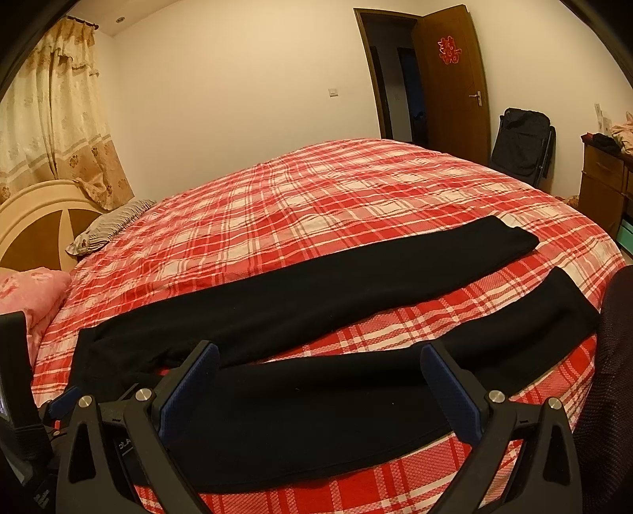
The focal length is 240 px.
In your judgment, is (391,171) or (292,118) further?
(292,118)

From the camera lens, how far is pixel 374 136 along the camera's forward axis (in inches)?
86.78

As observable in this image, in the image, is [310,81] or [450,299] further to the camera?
[310,81]

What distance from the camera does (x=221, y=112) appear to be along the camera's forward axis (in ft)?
5.54

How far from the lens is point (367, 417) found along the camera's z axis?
0.18 metres

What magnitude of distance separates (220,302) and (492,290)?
378 mm

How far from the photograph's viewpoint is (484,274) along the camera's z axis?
0.894 ft

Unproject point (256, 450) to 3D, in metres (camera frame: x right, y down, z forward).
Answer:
(-0.055, 0.157, 0.167)

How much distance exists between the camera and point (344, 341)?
0.811ft

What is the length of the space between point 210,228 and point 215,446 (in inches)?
21.93

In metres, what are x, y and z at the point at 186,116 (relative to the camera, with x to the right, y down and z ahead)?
(-1.163, -1.375, 1.584)

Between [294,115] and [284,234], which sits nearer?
[284,234]

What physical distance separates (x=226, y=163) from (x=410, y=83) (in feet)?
11.09

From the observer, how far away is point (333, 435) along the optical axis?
0.17 meters

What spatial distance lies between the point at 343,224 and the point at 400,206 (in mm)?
136

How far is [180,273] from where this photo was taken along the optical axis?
43.9cm

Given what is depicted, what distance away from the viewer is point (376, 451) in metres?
0.15
